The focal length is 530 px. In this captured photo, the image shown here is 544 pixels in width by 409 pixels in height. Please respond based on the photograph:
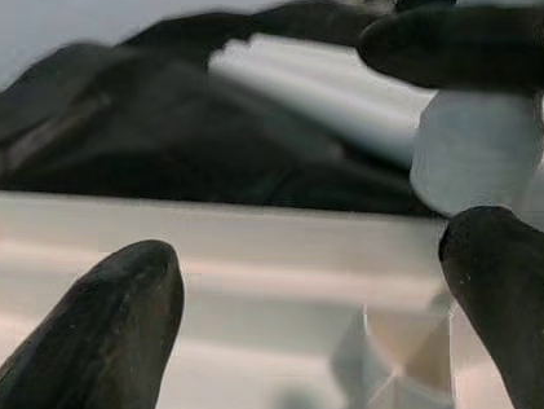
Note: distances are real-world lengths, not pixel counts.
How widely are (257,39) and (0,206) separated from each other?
278 mm

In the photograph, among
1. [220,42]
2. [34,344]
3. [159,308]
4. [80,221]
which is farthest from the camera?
[220,42]

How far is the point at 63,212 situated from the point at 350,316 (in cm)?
14.3

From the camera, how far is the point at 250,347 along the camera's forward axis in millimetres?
204

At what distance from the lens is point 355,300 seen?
8.33 inches

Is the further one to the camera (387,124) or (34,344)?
(387,124)

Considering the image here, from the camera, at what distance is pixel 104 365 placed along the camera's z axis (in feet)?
0.209

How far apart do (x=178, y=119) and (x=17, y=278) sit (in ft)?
0.537

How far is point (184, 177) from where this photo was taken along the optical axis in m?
0.318

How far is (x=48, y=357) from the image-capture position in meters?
0.063

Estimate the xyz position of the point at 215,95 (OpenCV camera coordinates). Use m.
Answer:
(-0.041, -0.079, 0.380)

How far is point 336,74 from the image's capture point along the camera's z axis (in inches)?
14.22

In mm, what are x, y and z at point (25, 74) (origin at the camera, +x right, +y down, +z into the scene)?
(-222, -117, 466)

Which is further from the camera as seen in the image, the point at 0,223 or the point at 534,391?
the point at 0,223

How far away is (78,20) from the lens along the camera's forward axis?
557 mm

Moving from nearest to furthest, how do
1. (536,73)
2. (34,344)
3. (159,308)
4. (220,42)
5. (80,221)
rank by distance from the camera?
(34,344) < (159,308) < (536,73) < (80,221) < (220,42)

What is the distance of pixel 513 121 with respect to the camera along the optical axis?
0.579 ft

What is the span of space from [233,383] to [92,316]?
0.446 feet

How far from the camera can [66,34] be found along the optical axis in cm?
55.2

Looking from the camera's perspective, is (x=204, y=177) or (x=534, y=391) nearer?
(x=534, y=391)

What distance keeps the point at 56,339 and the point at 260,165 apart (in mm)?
251

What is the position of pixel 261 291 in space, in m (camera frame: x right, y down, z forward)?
(-0.004, 0.035, 0.214)
